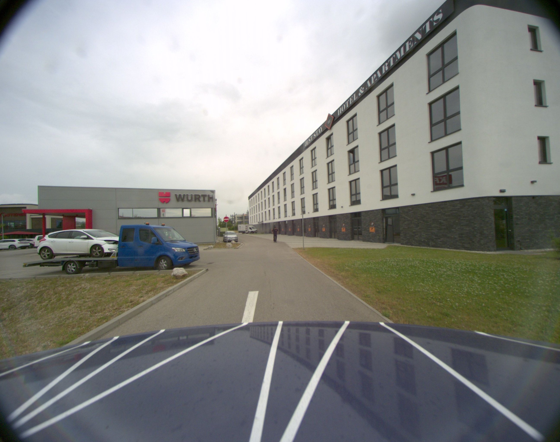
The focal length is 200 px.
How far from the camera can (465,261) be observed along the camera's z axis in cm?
837

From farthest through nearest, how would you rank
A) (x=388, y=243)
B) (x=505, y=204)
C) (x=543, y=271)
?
(x=388, y=243), (x=505, y=204), (x=543, y=271)

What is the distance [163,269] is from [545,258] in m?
17.1

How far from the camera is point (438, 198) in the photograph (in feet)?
39.8

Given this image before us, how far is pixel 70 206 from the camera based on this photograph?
20090mm

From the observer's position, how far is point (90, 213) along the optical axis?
20.3 metres

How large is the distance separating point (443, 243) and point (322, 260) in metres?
7.88

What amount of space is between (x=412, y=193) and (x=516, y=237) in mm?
5462

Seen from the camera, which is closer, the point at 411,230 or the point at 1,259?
the point at 411,230

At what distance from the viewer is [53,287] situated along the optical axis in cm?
780

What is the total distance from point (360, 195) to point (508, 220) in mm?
9592

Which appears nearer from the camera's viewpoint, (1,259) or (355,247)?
(355,247)

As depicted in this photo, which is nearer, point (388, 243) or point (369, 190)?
point (388, 243)

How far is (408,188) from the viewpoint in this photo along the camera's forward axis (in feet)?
46.0

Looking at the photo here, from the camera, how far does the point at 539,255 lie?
9.55 metres

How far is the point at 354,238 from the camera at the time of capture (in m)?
20.3

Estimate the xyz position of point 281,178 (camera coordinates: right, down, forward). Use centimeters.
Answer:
(0, -944, 4129)

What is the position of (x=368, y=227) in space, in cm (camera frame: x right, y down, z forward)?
(794, 38, 1780)

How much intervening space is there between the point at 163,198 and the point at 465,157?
26.5 meters

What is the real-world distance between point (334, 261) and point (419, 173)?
928 centimetres

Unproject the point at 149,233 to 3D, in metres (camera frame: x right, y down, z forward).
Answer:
(-6.13, 0.48, 9.15)

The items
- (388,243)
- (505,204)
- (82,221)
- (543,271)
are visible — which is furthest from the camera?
(82,221)

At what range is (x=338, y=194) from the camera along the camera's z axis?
22114mm
